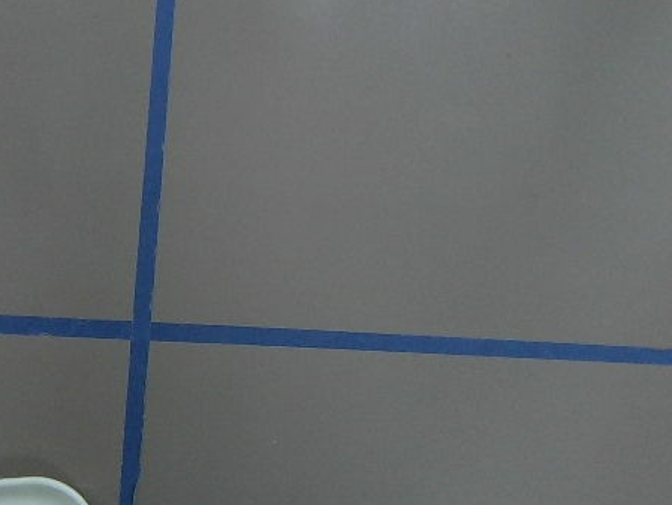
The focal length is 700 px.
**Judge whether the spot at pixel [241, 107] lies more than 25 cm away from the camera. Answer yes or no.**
yes

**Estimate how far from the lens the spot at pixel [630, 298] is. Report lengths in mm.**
The camera is 435 mm from the spot at pixel [630, 298].

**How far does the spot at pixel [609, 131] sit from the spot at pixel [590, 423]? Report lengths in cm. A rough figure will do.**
It's about 18 cm.

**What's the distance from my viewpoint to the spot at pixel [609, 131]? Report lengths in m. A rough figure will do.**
0.44 m from the camera.

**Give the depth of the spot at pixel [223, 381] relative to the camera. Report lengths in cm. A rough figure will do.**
I'd estimate 38 cm.

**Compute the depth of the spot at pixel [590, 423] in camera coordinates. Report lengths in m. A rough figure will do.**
Close to 0.42 m.

